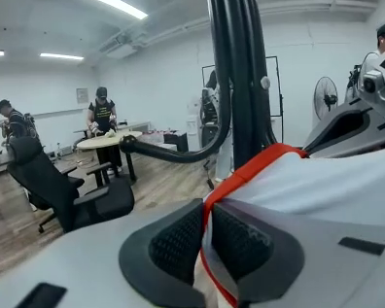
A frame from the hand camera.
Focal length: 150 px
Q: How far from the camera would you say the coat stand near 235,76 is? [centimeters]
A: ~12.0 centimeters
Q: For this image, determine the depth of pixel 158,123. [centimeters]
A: ~390.5 centimeters
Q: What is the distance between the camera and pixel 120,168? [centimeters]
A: ~277.7 centimeters
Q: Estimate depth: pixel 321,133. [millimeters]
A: ~137 millimeters
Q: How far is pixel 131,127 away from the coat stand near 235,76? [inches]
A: ~153.6 inches
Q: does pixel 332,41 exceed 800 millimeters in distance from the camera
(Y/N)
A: Y
